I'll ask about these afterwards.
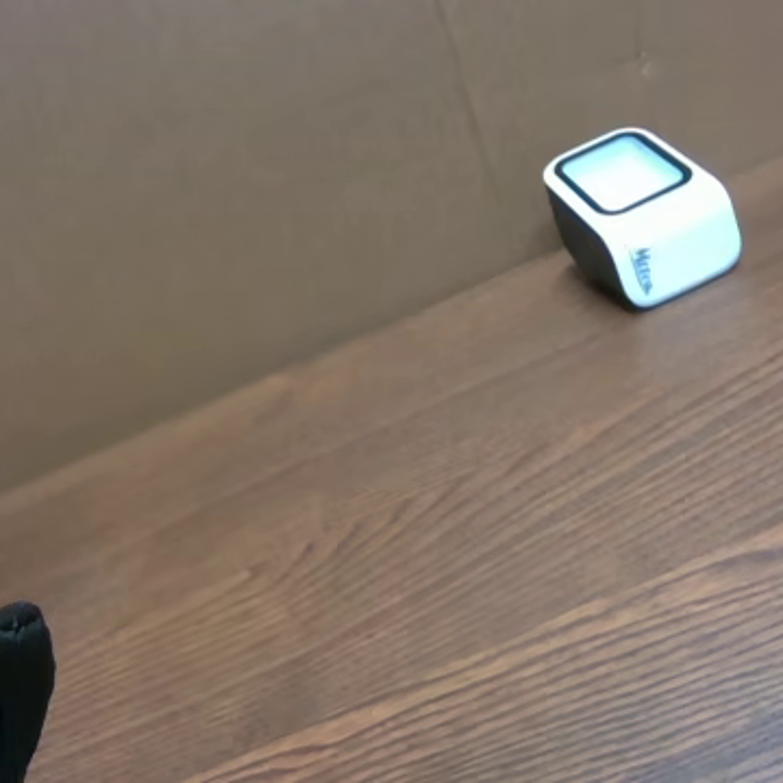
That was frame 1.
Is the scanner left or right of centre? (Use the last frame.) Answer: right
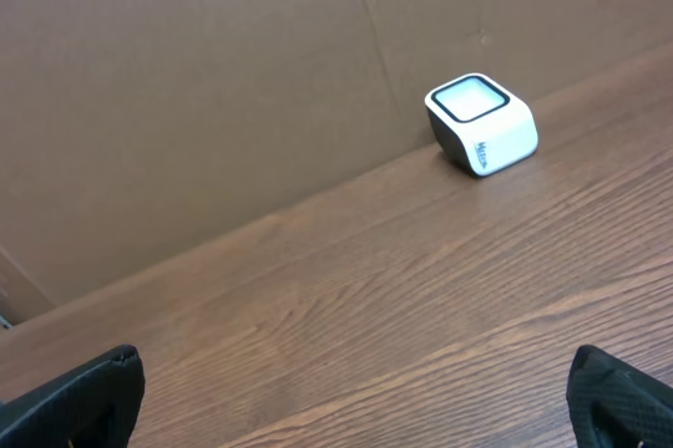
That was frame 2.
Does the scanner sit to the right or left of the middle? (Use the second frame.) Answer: right
